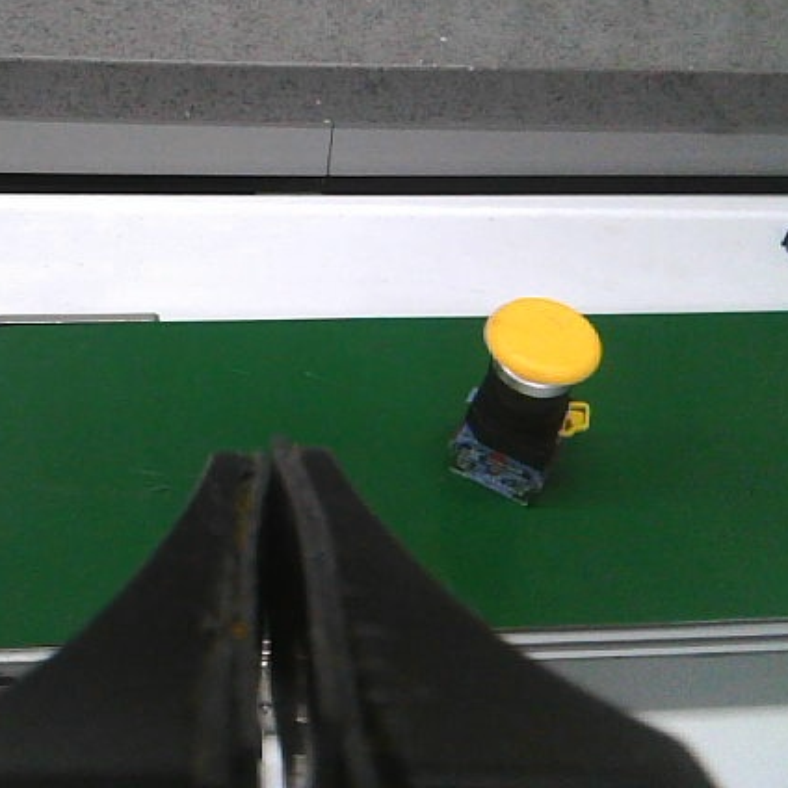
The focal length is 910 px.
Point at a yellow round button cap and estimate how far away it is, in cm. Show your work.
Pixel: (536, 337)
Edges: (486, 336), (601, 345)
Span in pixels = √((601 − 486)² + (345 − 336)²) = 115 px
True span ≈ 3.8 cm
Distance from the camera = focal length × true span ÷ span in pixels = 910 × 3.8 ÷ 115 = 30.1 cm
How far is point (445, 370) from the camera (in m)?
0.395
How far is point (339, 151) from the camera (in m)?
0.579
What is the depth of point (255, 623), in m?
0.086
